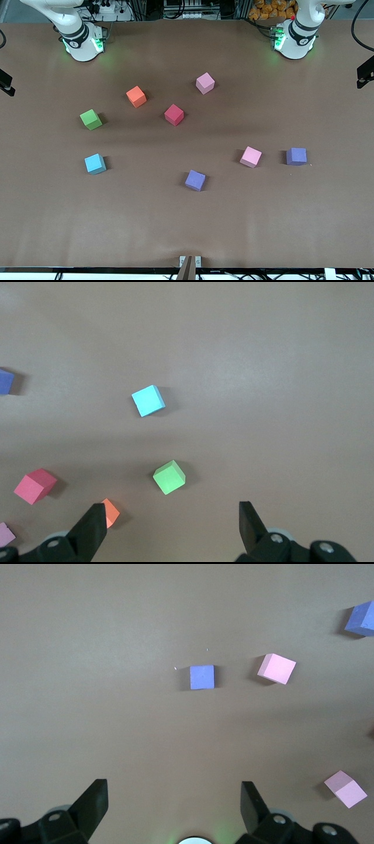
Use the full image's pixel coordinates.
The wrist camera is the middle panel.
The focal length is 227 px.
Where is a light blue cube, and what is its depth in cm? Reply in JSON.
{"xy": [147, 400], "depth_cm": 55.9}
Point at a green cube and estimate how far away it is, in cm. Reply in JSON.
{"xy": [170, 477], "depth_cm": 57.7}
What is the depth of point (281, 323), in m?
0.588
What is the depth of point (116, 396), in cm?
61.8
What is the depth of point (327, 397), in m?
0.603
